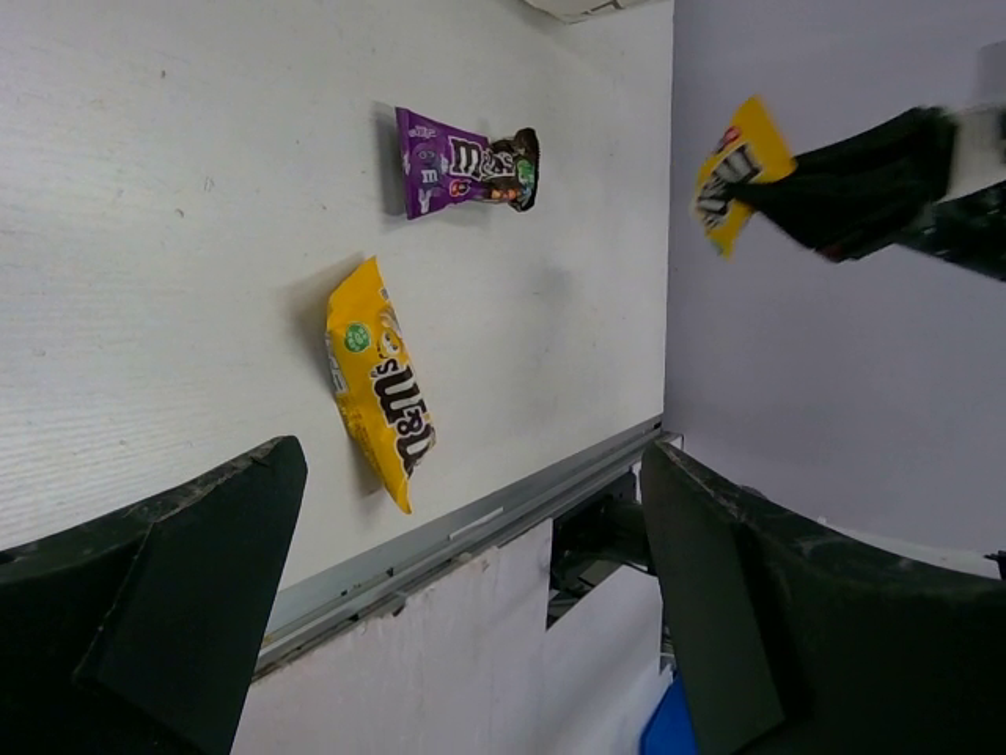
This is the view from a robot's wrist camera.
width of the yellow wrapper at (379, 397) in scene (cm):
4.3
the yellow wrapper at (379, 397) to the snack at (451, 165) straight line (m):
0.147
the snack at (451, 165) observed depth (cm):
37.2
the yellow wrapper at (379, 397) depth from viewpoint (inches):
13.6
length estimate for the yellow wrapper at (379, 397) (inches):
4.7
